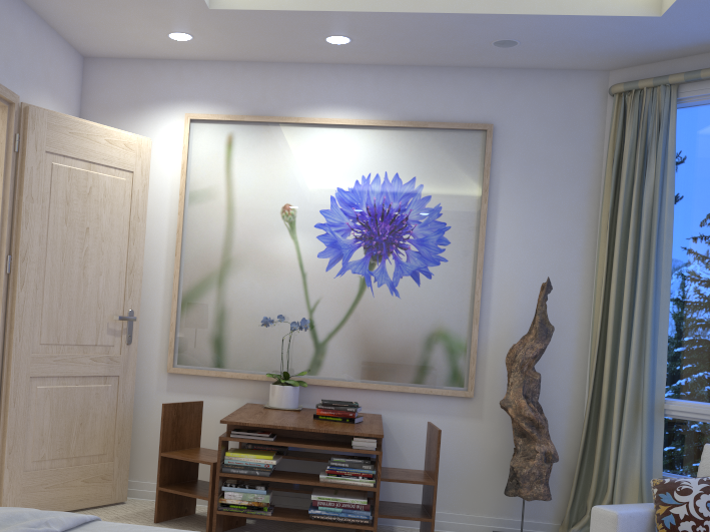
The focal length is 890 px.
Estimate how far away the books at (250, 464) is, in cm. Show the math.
Endpoints: (223, 462), (274, 465)
Real size ≈ 23.8 cm
Apparent size = √((274 - 223)² + (465 - 462)²) = 51 px
Depth = focal length · real size / apparent size = 890 · 23.8 / 51 = 415.3 cm
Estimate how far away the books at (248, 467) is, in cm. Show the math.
Endpoints: (221, 465), (274, 469)
Real size ≈ 24.7 cm
Apparent size = √((274 - 221)² + (469 - 465)²) = 53 px
Depth = focal length · real size / apparent size = 890 · 24.7 / 53 = 414.8 cm
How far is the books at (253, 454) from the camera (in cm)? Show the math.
Endpoints: (225, 454), (274, 455)
Real size ≈ 23.1 cm
Apparent size = √((274 - 225)² + (455 - 454)²) = 49 px
Depth = focal length · real size / apparent size = 890 · 23.1 / 49 = 419.6 cm
